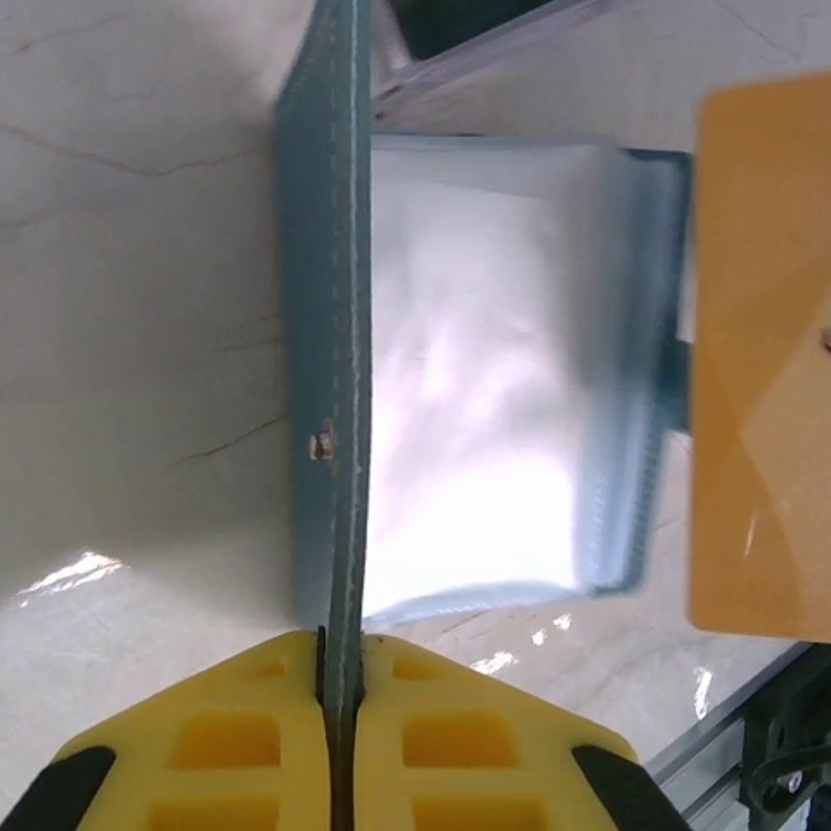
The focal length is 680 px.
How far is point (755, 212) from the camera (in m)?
0.096
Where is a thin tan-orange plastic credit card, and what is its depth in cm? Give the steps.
Pixel: (797, 347)
Edge pixels: (793, 77), (793, 637)
Span in pixels = 637 − 77 = 560 px
Actual span ≈ 8.5 cm
Depth = focal length × actual span / span in pixels = 680 × 8.5 / 560 = 10.3 cm
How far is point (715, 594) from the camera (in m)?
0.112
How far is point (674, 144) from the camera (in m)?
0.185
